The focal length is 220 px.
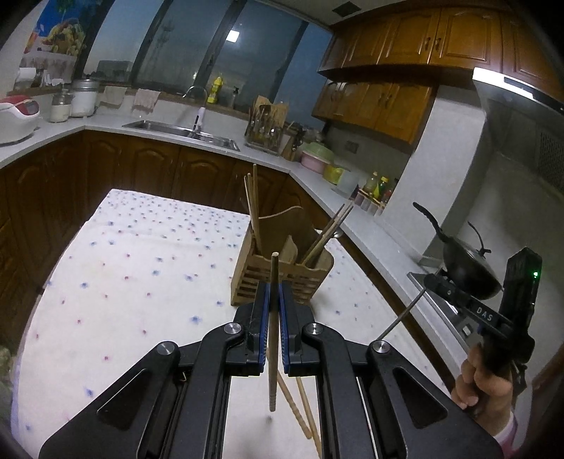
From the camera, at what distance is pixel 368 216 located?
112.3 cm

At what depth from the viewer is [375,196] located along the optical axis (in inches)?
50.03

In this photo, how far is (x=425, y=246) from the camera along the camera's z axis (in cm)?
77.6

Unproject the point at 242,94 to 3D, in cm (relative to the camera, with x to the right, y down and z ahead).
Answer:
(-26.2, -123.4, 166.7)

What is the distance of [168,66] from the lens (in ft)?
4.348

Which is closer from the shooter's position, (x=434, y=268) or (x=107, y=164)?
(x=434, y=268)

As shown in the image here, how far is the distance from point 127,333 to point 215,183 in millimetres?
1202

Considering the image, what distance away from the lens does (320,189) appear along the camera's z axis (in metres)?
1.212

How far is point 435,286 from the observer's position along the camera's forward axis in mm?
198

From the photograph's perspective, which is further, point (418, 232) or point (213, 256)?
point (418, 232)

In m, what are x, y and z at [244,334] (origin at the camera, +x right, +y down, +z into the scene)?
(-0.010, 0.038, 0.074)

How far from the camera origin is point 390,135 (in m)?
0.971

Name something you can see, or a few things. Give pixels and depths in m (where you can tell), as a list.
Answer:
- cloth-covered bench [140,265]: 0.353 m
- wooden utensil holder [282,268]
- single wooden chopstick [272,339]

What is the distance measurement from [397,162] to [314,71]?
4.087ft

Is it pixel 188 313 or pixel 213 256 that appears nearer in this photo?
pixel 188 313

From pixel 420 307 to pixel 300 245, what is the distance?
425 millimetres

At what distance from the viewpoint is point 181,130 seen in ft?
4.691

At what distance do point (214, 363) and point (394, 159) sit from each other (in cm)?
155.6
